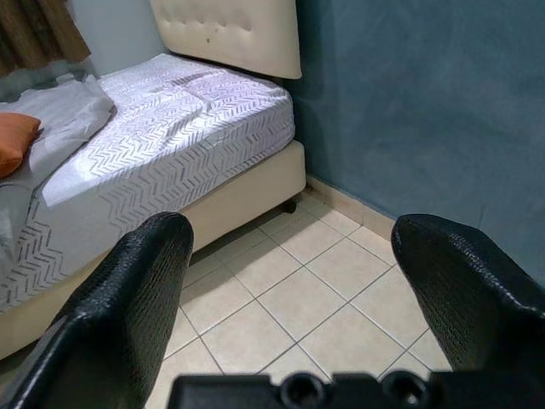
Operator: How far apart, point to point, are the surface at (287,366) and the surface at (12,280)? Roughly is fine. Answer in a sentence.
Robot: Measured in 3D, the distance from the surface at (287,366) to the surface at (12,280) is 26in.
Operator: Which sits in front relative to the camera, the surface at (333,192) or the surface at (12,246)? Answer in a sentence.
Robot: Out of the surface at (333,192) and the surface at (12,246), closest to the camera is the surface at (12,246).
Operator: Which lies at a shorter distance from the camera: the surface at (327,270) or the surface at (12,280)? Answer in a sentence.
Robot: Measured from the camera, the closer of the surface at (327,270) and the surface at (12,280) is the surface at (12,280).
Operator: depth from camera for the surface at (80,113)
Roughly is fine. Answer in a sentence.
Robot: In camera coordinates, the surface at (80,113) has a depth of 41in.
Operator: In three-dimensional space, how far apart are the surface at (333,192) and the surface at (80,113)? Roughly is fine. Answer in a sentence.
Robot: Taking depth into account, the surface at (333,192) and the surface at (80,113) are 33in apart.
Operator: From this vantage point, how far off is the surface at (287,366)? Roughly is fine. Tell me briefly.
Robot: The surface at (287,366) appears at a camera distance of 33in.
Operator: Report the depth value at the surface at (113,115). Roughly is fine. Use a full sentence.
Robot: The distance from the camera to the surface at (113,115) comes out to 44in.
